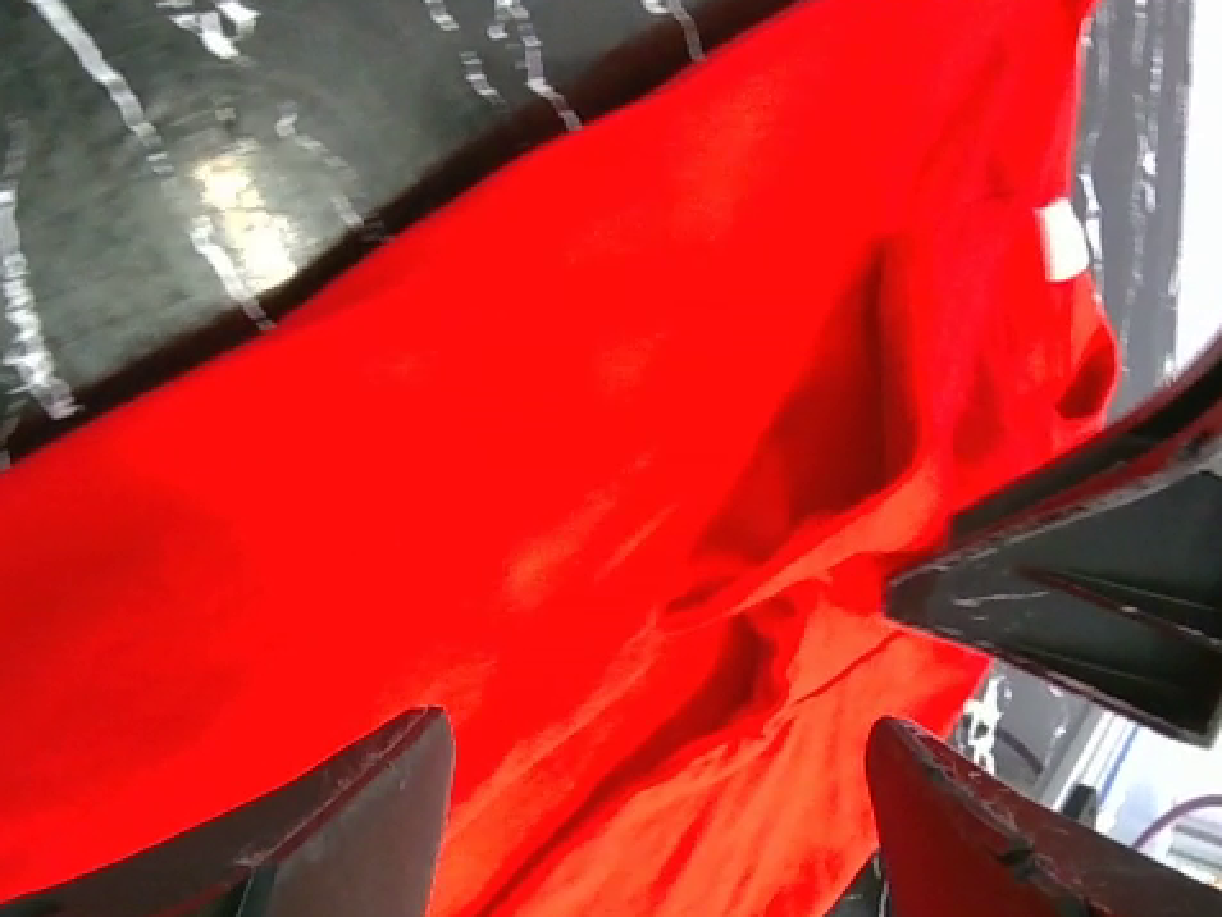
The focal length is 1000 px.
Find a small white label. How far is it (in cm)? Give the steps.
Location: (1067, 257)
Opposite edges: (1058, 201), (1070, 277)
Span in the image = sqrt((1070 - 1058)^2 + (277 - 201)^2) = 77 px
Actual span: about 2.6 cm
Depth = focal length * actual span / span in the image = 1000 * 2.6 / 77 = 33.8 cm
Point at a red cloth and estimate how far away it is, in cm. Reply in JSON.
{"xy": [582, 475], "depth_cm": 19.0}
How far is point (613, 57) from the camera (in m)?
0.18
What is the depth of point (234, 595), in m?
0.14
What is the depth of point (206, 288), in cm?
13.8
